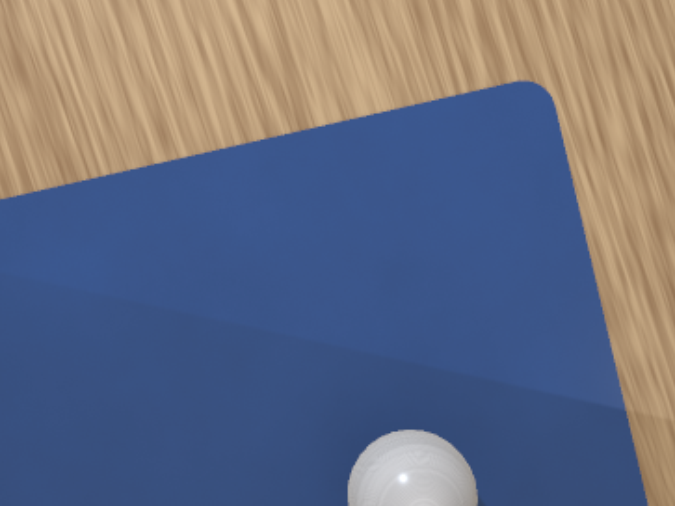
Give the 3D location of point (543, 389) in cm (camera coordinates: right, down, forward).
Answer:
(7.5, 5.0, 27.5)

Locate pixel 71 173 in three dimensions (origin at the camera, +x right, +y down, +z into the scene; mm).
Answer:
(-95, -28, 264)

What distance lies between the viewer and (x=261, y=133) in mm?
269

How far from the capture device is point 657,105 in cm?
28.1

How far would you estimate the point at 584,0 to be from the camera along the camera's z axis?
279 mm

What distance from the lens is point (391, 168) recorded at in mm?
271

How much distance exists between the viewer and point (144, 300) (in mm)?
264

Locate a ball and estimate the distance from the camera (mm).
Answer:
[413, 495], 229 mm

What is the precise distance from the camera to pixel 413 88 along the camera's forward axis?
27.4 cm

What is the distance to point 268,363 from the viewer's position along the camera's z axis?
0.267 m

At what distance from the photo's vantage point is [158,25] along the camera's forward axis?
0.876 feet
